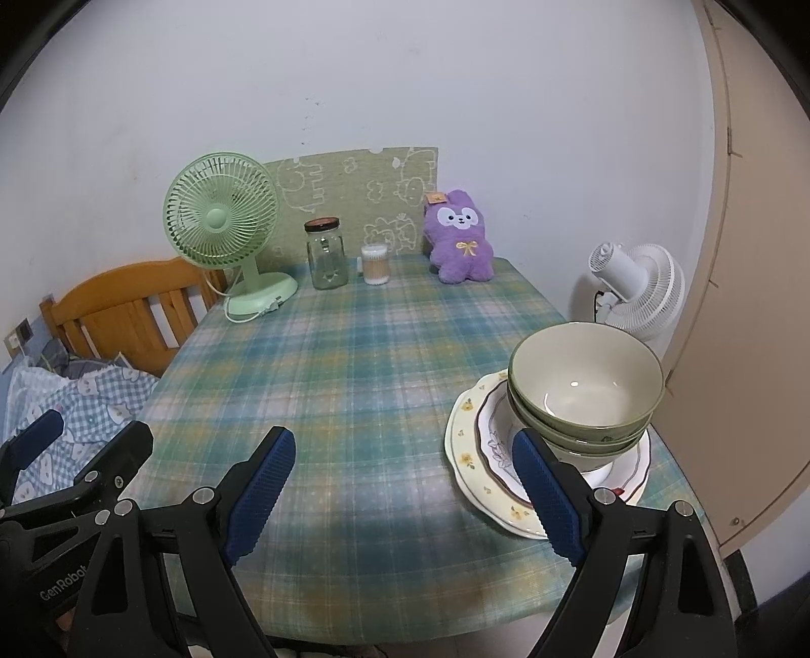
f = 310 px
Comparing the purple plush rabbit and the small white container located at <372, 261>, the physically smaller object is the small white container.
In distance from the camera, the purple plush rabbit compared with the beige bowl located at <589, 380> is farther.
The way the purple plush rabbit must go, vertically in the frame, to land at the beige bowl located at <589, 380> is down.
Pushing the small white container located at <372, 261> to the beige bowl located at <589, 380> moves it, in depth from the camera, closer
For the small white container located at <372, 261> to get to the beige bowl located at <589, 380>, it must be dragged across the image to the right.
